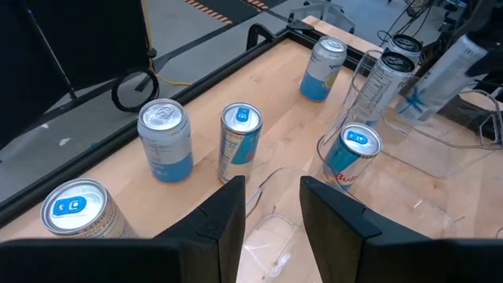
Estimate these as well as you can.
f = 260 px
Question: Approaching the blue aluminium can @ (357, 146) to sweep it apart from the soda can @ (163, 119): come at it from the right or left, in camera terms? Answer in JSON.
Answer: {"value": "left"}

Question: To centre the soda can @ (163, 119) in the photo, should the soda can @ (163, 119) be slid left or right, as seen from the camera? Answer in JSON.
Answer: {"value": "right"}

